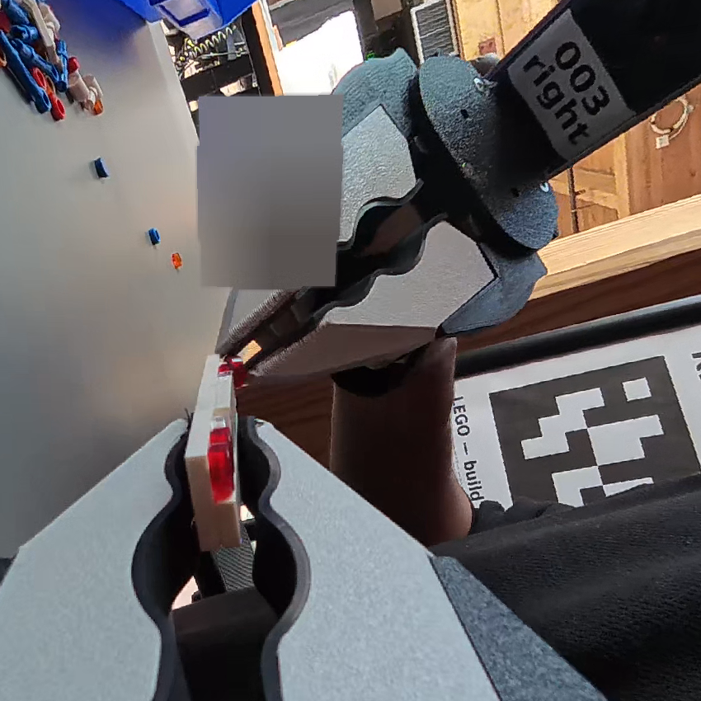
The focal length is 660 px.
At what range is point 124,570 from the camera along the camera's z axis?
0.084m

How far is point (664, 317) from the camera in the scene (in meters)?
0.694

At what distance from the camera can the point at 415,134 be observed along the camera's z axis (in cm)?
23.9

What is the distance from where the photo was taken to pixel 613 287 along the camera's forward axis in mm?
808

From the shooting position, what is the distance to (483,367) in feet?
2.341

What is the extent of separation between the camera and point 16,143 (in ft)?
0.737
